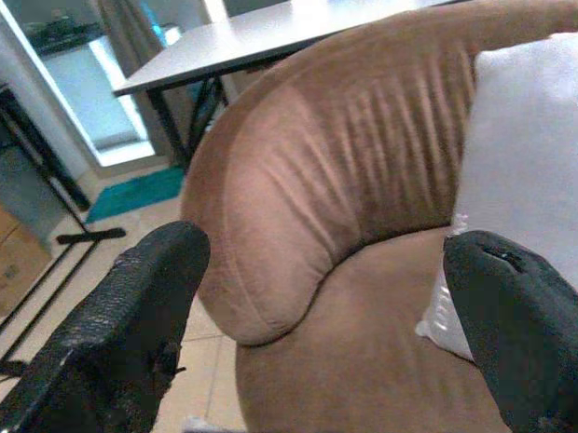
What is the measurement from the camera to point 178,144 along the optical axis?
966 mm

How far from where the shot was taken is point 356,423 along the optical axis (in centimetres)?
46.9

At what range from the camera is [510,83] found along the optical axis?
0.444 meters

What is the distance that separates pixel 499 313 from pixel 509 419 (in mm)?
21

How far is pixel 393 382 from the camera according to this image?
0.492 metres

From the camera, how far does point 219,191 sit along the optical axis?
553 mm

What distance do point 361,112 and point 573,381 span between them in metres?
0.631

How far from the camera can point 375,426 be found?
0.459 meters

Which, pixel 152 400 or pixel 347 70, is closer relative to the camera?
pixel 152 400

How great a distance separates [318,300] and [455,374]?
0.248m

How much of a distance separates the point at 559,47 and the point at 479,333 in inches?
18.36

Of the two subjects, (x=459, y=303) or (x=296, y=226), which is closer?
(x=459, y=303)

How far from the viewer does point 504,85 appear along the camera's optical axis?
450 mm

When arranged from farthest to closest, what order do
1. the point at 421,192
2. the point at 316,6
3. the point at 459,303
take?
the point at 316,6, the point at 421,192, the point at 459,303

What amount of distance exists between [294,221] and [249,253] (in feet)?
0.355

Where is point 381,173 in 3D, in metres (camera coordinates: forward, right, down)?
(0.674, 0.165, -0.076)

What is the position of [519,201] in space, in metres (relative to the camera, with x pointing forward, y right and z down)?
(0.408, 0.251, -0.016)

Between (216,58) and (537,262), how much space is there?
871mm

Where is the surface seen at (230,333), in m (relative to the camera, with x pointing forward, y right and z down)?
(0.581, -0.089, 0.180)

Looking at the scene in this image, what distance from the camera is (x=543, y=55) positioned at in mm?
421

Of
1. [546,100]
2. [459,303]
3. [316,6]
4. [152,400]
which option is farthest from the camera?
[316,6]

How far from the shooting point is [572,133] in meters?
0.378

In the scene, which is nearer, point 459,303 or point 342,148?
point 459,303
